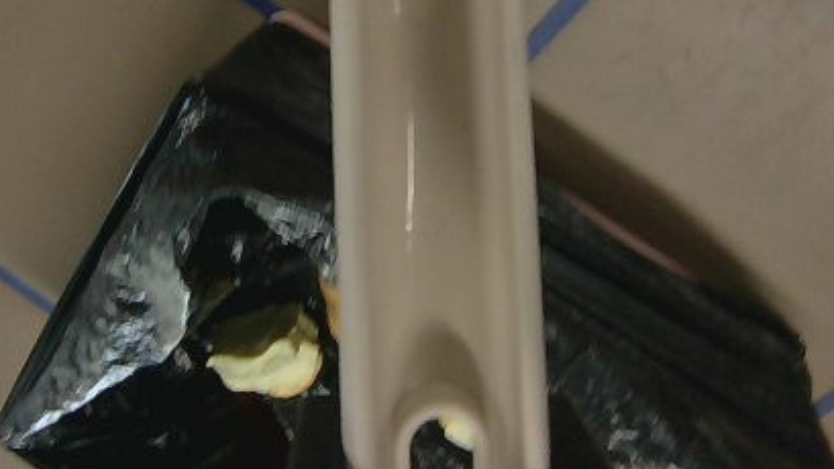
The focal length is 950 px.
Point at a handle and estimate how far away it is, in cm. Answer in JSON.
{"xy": [435, 206], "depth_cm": 14.9}
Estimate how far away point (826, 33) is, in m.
0.381
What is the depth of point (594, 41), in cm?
40.0
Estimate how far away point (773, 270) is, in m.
0.422
